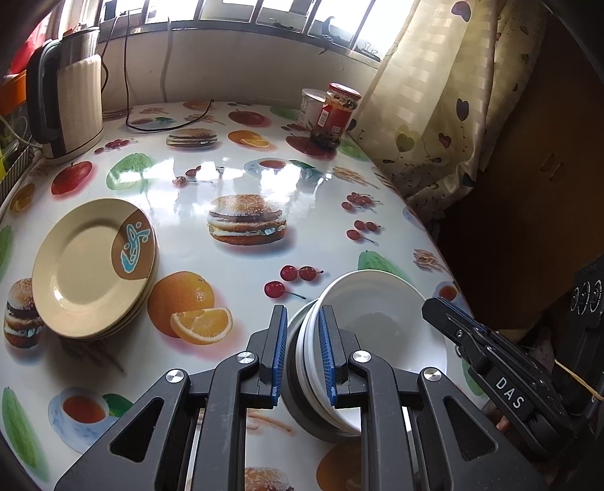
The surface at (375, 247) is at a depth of 30.6 cm.
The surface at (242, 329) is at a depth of 19.2 cm.
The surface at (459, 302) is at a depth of 29.7 cm.
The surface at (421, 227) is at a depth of 37.7 cm.
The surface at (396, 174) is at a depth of 57.0 cm.
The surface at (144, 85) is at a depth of 36.1 cm.
